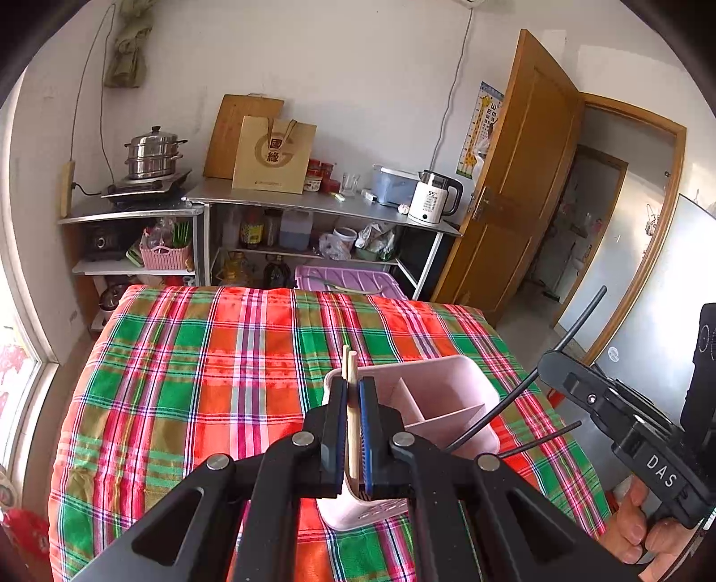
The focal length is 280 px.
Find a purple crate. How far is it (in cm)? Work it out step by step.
Position in the image: (349, 280)
Opposite edges: (295, 276), (399, 286)
Apparent size = √((399 − 295)² + (286 − 276)²) = 104 px
Physical size ≈ 53.6 cm
Distance from the camera = focal length × physical size ÷ apparent size = 280 × 53.6 ÷ 104 = 144.3 cm
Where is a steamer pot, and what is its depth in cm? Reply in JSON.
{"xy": [155, 152], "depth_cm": 73.2}
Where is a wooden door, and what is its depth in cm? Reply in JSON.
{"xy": [515, 179], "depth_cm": 111.5}
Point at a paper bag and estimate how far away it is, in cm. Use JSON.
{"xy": [273, 155], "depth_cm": 95.0}
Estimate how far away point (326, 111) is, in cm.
109.6
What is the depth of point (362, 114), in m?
1.140
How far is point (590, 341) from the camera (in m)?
1.981
